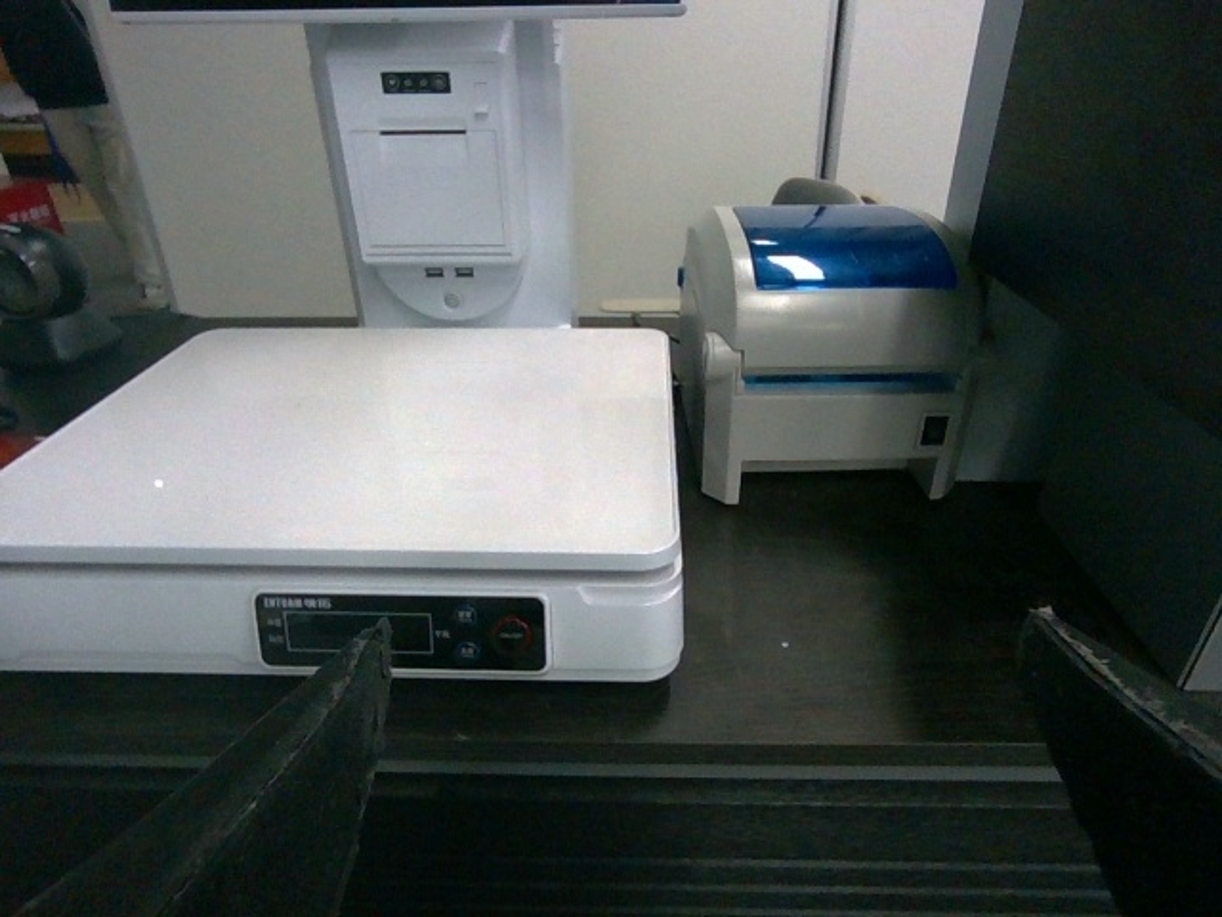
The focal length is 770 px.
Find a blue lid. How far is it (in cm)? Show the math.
Location: (829, 247)
Edges: (751, 247), (944, 247)
Size in the image = 944 - 751 = 193 px
Real size ≈ 12.1 cm
Distance = focal length · real size / size in the image = 770 · 12.1 / 193 = 48.3 cm
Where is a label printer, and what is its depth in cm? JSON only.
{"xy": [829, 323], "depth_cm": 46.8}
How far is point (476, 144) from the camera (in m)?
0.55
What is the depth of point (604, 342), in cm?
55.5
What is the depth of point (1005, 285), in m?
0.47
